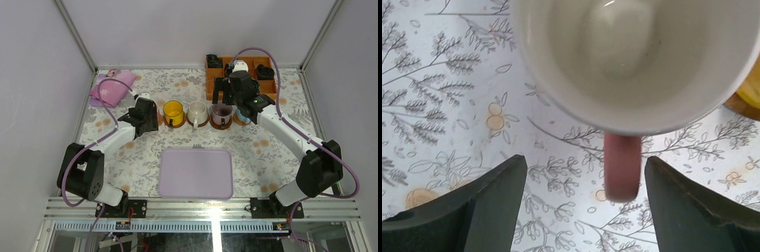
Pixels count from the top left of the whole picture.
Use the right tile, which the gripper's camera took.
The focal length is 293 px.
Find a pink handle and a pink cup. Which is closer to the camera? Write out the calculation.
Pink handle: at (621, 165), depth ≈ 12.1 cm
Pink cup: at (639, 23), depth ≈ 17.4 cm
Depths: 12.1 < 17.4
Closer to the camera: pink handle
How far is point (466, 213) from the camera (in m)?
0.081
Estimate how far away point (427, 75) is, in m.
0.206
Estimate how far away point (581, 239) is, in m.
0.220
